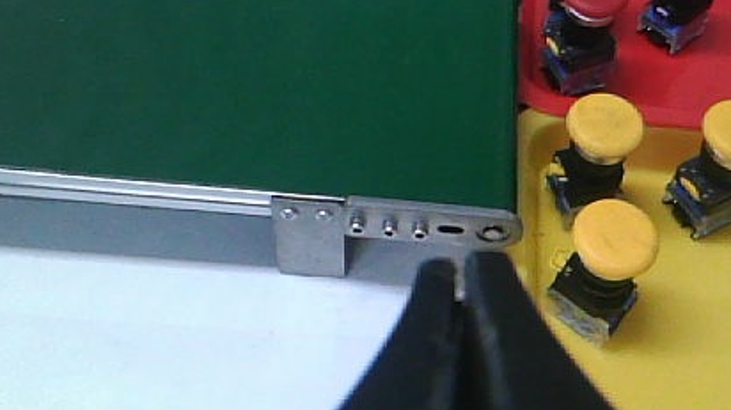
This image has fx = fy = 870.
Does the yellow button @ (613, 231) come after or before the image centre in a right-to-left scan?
before
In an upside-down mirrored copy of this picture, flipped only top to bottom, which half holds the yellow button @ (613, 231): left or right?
right
